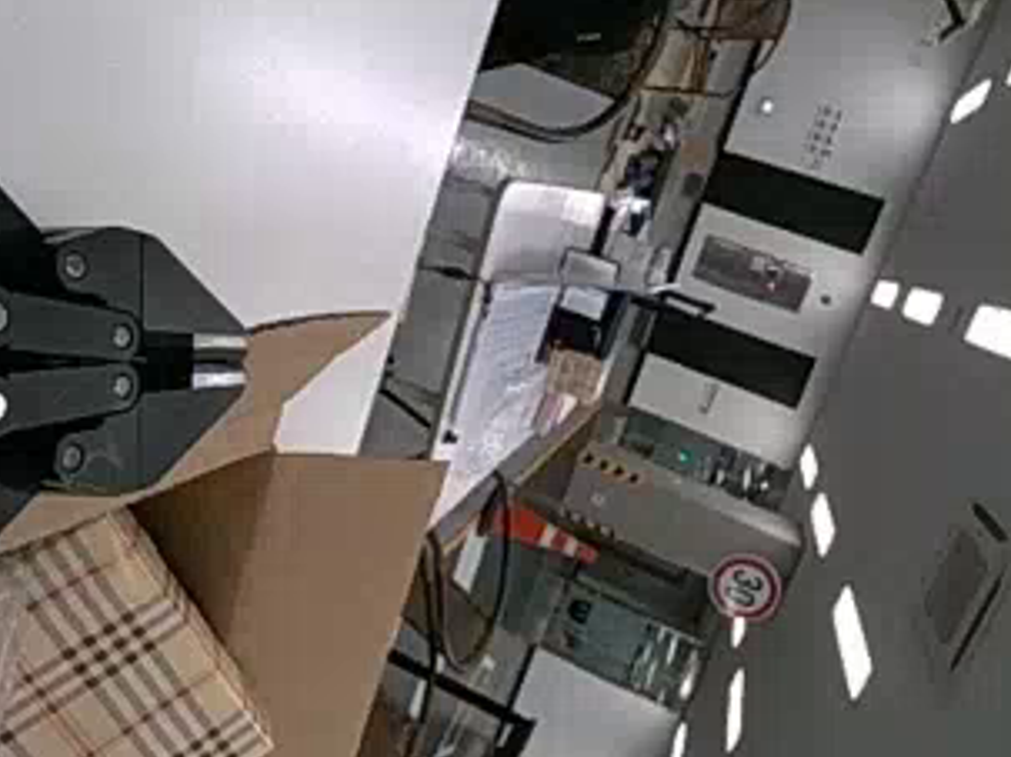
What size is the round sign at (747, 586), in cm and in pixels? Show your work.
True size ≈ 44.9 cm
Edge pixels: (712, 586), (782, 586)
Size in pixels = 782 - 712 = 70 px
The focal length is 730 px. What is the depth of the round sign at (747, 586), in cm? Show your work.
Distance from the camera = focal length × true size / size in pixels = 730 × 44.9 / 70 = 468.2 cm
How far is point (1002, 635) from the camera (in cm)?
326.5
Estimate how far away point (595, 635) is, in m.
11.017
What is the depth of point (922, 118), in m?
8.839
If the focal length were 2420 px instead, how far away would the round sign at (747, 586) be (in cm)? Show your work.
Distance from the camera = focal length × true size / size in pixels = 2420 × 44.9 / 70 = 1552.3 cm
